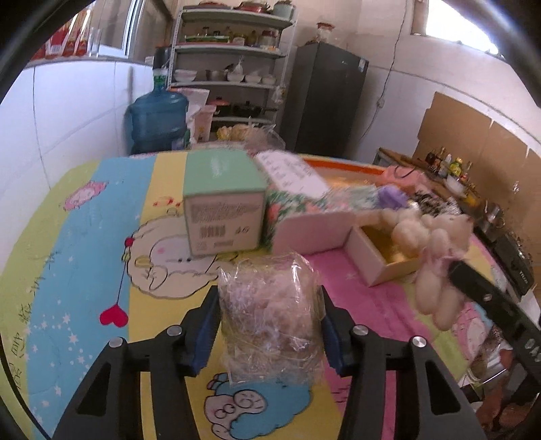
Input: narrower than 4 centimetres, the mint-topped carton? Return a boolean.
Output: false
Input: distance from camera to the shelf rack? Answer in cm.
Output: approx. 136.1 centimetres
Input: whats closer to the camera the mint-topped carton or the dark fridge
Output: the mint-topped carton
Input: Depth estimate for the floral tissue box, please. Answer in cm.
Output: approx. 16.7 centimetres
